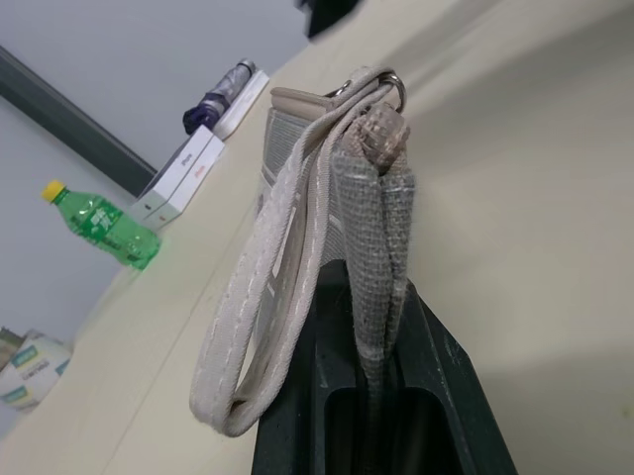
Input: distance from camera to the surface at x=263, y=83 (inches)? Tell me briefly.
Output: From the lens, the surface at x=263, y=83 is about 31 in away.
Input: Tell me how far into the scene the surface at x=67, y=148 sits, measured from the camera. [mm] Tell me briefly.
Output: The estimated depth of the surface at x=67, y=148 from the camera is 893 mm.
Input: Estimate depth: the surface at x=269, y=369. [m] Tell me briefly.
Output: Looking through the camera, the surface at x=269, y=369 is about 0.06 m away.
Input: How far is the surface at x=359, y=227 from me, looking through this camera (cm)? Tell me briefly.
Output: The surface at x=359, y=227 is at a depth of 6 cm.
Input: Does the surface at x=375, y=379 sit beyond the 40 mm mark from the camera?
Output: yes
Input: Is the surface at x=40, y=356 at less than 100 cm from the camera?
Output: yes
